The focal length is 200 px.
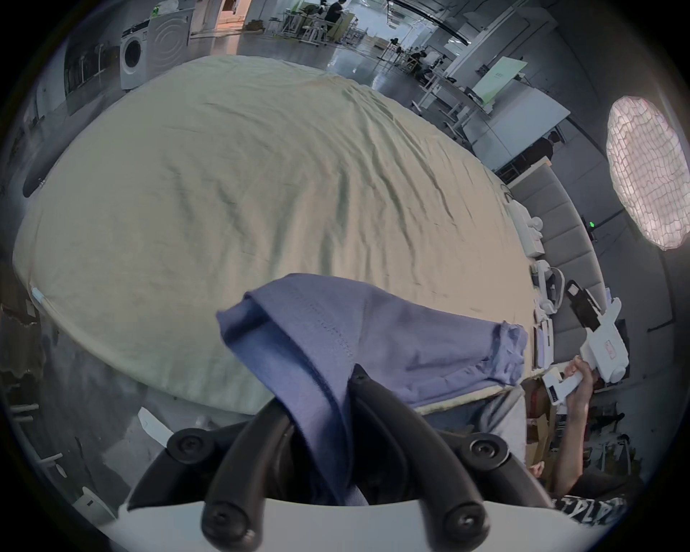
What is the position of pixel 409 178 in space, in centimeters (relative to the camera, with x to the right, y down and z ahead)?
(16.0, -24.8, 45.7)

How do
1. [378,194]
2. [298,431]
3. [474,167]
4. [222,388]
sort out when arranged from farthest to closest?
[474,167], [378,194], [222,388], [298,431]

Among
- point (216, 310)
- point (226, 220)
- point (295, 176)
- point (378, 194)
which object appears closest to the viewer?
point (216, 310)

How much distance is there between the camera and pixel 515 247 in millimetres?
661

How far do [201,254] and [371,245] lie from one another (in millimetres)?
254

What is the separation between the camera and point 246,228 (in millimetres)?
256

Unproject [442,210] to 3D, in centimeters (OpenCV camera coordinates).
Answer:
(24.9, -17.2, 47.0)

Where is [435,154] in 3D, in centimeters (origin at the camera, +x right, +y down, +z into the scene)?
(32.6, -44.3, 60.8)

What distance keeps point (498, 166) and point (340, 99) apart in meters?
2.883

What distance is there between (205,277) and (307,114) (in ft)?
1.525

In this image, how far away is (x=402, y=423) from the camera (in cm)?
5.6

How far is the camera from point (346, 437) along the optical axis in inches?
2.97

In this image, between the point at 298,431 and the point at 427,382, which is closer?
the point at 298,431

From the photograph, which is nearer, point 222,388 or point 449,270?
point 222,388

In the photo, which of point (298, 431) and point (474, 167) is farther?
point (474, 167)

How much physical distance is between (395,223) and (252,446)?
38.3 centimetres

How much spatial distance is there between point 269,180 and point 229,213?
9.0 centimetres

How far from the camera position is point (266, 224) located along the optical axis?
26.9 cm

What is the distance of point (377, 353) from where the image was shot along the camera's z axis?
25.7cm

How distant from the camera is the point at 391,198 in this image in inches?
15.47

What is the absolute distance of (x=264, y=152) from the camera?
1.027ft

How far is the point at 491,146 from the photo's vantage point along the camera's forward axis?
224.8 cm

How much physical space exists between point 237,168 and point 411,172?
414 millimetres
